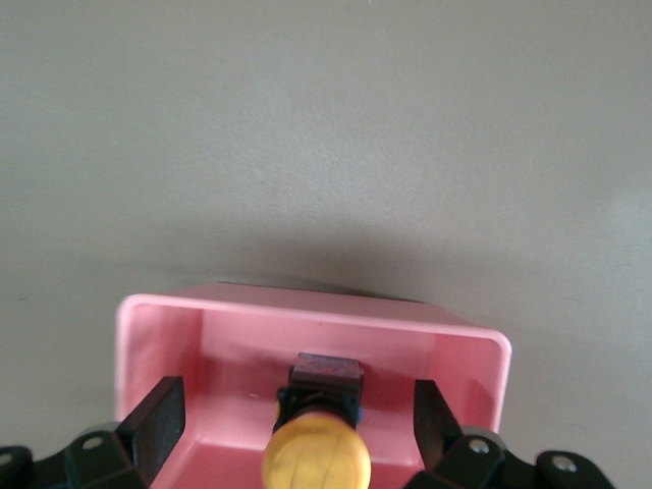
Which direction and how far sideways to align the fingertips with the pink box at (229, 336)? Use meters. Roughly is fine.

Left 0.04 m

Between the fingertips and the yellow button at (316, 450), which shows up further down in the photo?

The yellow button at (316, 450)

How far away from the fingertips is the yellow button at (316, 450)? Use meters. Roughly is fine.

About 0.04 m

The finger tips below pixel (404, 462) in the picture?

No

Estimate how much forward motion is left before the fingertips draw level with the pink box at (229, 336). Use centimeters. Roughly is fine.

About 5 cm

